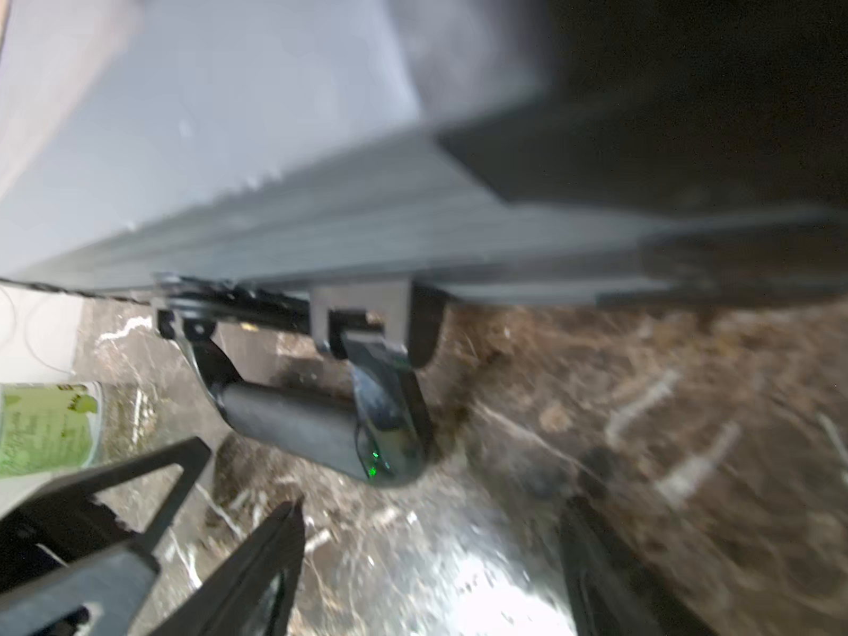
What's the distance between the gripper's fingertips and the green can?
15.1 inches
